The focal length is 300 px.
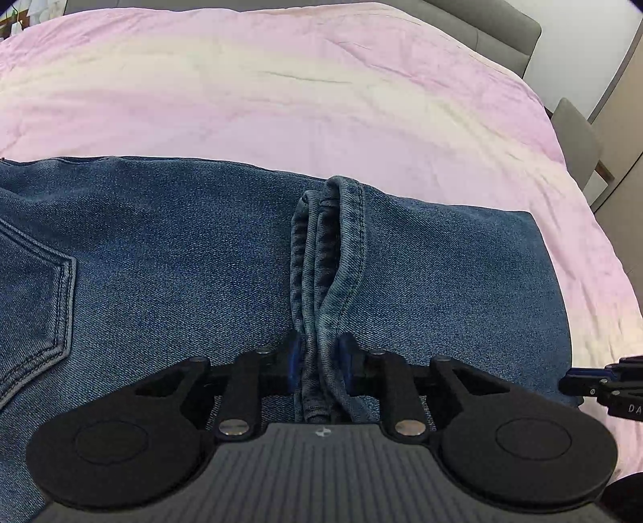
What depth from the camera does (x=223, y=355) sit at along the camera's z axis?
13.9cm

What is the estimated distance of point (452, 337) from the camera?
0.167 meters

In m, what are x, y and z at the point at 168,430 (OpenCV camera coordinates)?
(-0.035, 0.037, 0.055)

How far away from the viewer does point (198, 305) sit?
0.480ft

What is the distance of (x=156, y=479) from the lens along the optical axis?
0.129 feet

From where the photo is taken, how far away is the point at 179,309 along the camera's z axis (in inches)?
5.60

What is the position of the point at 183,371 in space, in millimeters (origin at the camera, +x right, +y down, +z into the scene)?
(-45, 33, 86)

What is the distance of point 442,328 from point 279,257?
0.106 m

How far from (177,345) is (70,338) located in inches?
2.68

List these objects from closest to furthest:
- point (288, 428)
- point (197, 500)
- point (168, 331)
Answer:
point (197, 500), point (288, 428), point (168, 331)

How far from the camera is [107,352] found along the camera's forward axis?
0.399 ft

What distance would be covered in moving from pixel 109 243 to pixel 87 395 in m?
0.089

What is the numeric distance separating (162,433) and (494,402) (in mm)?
82

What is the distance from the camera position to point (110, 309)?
13.1 centimetres

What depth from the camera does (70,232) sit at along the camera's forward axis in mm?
135

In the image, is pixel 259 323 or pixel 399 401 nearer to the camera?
pixel 399 401

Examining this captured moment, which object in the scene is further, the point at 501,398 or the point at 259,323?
the point at 259,323
